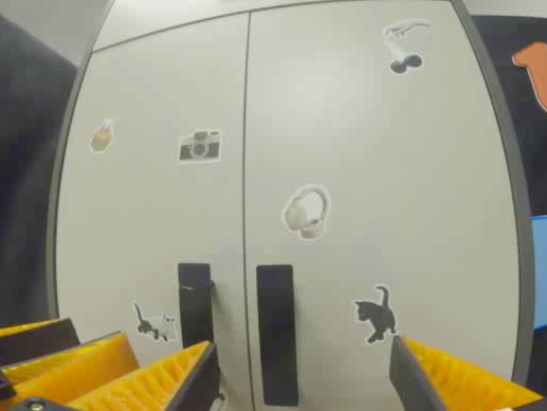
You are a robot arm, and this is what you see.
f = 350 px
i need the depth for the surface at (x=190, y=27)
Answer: I'd estimate 398 millimeters.
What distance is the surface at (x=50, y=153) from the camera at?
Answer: That's 883 millimeters.
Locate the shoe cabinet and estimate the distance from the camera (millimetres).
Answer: (x=297, y=237), 307 millimeters
